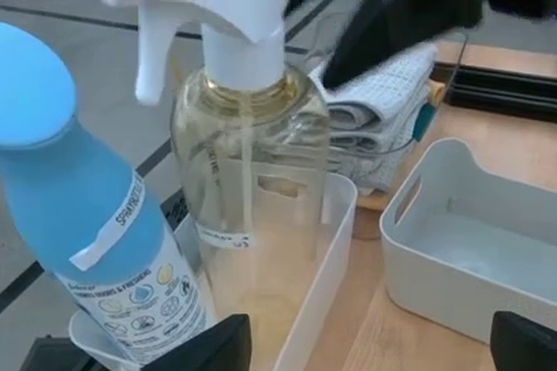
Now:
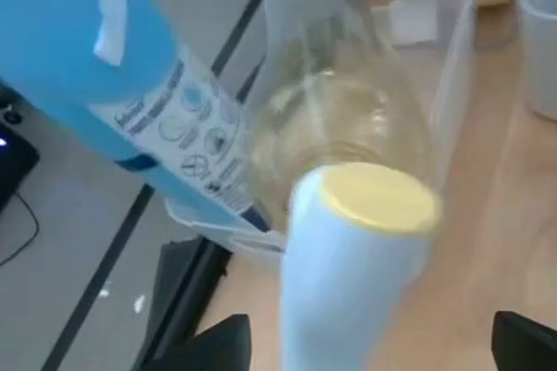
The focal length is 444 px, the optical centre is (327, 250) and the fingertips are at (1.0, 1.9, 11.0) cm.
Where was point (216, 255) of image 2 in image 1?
out of view
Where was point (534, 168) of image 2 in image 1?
[384, 340]
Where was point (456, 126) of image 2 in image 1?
[332, 293]
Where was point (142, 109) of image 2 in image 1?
[92, 289]
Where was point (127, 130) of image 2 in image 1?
[74, 291]
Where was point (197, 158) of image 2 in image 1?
[120, 326]
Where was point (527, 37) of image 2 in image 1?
[384, 251]
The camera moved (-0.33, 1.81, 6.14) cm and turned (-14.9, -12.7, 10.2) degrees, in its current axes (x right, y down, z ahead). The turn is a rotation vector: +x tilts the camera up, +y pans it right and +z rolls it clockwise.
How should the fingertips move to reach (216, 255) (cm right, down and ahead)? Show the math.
In image 1: out of view, so can't triangulate
Depth ≈ 30.3 cm
Right of the camera = (x - centre x) × depth / focal length = (216 - 327) × 30.3 / 444 = -7.6 cm
Down from the camera = (y - centre y) × depth / focal length = (255 - 250) × 30.3 / 444 = 0.3 cm
From the fingertips = (right, down, depth) - fingertips = (-7.6, 0.3, 30.3) - (1.0, 1.9, 11.0) = (-8.6, -1.6, 19.3) cm
Between the fingers? no
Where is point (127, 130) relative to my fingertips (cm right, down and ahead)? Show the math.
In image 1: (74, 291)
Lens distortion: small
With the camera's turn undone = (74, 291) rotated by (14.9, 12.7, -10.2) degrees = (192, 209)
Disparity in y = 209 - 130 = 79 px
Pixels from centre = 209 - 250 = -41 px
Depth = (focal length × move down - pixels from centre × move ahead) / disparity = (444 × 1.81 - (-41) × 6.14) / 79 = (803.64 - (-251.74)) / 79 = 1055.38 / 79 = 13.4 cm
Right of the camera = (x - centre x) × depth / focal length = (127 - 327) × 13.4 / 444 = -6.0 cm
Down from the camera = (y - centre y) × depth / focal length = (130 - 250) × 13.4 / 444 = -3.6 cm
From the fingertips = (right, down, depth) - fingertips = (-6.0, -3.6, 13.4) - (1.0, 1.9, 11.0) = (-7.0, -5.5, 2.4) cm
Between the fingers? no
